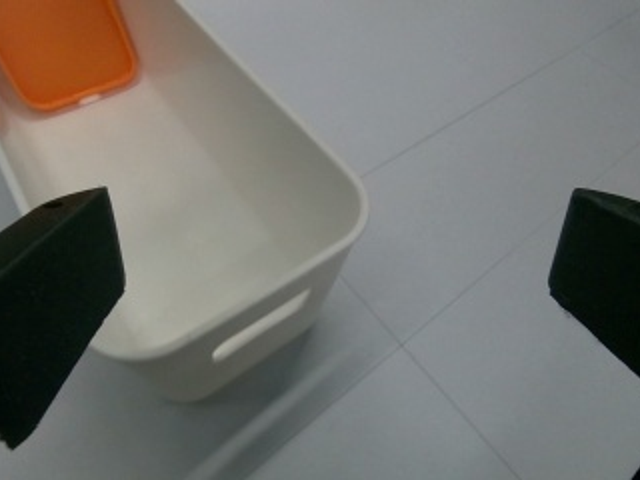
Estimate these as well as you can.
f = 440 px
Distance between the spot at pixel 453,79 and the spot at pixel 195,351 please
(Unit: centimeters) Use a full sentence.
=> Between the spot at pixel 453,79 and the spot at pixel 195,351, the distance is 29.2 centimeters.
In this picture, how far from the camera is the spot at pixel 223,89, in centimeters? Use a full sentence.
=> The distance from the camera to the spot at pixel 223,89 is 20.1 centimeters.
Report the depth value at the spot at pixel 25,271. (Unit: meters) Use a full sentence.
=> The spot at pixel 25,271 is at a depth of 0.062 meters.
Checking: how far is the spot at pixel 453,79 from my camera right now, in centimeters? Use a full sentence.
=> Relative to the camera, the spot at pixel 453,79 sits at a depth of 33.3 centimeters.
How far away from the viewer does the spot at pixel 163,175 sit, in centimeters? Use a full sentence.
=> The spot at pixel 163,175 is at a depth of 25.7 centimeters.
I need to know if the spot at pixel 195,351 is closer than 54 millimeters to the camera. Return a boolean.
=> false
